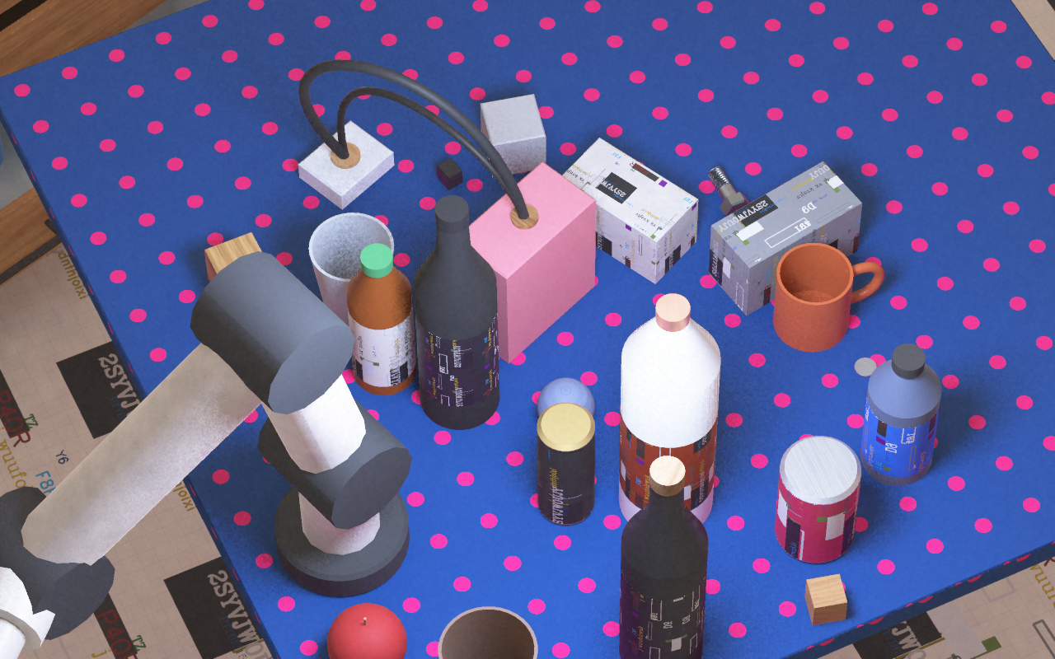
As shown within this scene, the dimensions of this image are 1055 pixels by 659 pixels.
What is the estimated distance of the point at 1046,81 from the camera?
3841 millimetres

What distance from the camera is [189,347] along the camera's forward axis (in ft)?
12.026

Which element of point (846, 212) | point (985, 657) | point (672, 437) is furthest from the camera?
point (985, 657)

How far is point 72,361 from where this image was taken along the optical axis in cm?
472.4

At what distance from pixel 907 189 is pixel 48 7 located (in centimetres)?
122.8

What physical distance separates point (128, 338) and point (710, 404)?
0.622 meters

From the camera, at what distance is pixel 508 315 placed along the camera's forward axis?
11.755 ft

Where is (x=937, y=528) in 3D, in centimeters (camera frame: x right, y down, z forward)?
(38.1, 18.5, 354.1)

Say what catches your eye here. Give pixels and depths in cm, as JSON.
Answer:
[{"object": "block", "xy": [449, 174], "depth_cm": 375.5}, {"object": "coin", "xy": [865, 366], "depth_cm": 364.3}]

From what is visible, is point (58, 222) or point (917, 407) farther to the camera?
point (58, 222)

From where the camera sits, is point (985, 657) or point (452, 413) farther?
point (985, 657)

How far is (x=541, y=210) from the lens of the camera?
3.576 m

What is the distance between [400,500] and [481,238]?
25.7 cm

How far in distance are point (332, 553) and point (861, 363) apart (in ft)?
1.803

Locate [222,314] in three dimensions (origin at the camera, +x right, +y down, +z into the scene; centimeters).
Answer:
(-25.4, -1.3, 316.8)

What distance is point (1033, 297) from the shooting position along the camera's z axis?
145.24 inches

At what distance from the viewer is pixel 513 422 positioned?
3.612 m

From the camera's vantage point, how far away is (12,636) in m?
3.351
